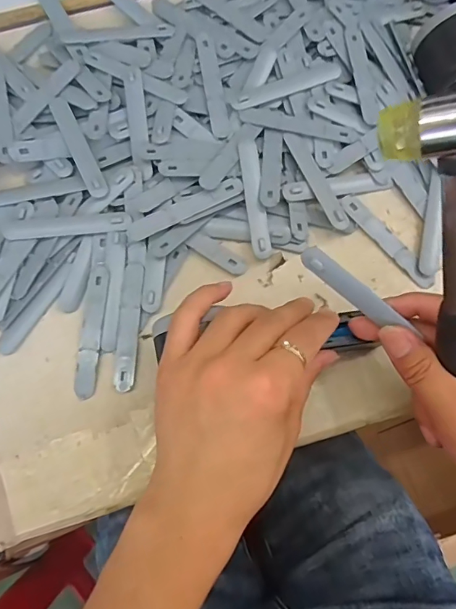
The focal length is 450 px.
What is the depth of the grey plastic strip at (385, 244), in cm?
35.8
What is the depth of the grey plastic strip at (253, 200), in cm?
34.9
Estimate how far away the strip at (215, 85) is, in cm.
37.5
